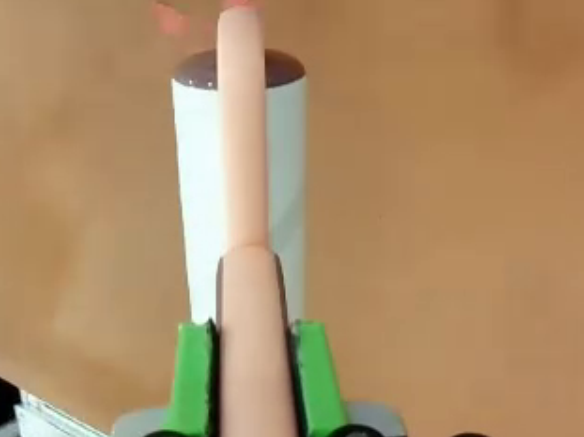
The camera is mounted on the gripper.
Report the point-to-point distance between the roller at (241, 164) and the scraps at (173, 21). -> 34.9 cm
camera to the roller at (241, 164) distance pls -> 16.4 cm
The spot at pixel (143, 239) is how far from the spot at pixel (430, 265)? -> 26.3 cm
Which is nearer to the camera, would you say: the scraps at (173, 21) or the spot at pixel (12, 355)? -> the scraps at (173, 21)
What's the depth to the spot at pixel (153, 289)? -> 58.0 cm
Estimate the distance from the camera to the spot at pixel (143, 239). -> 57.1 cm
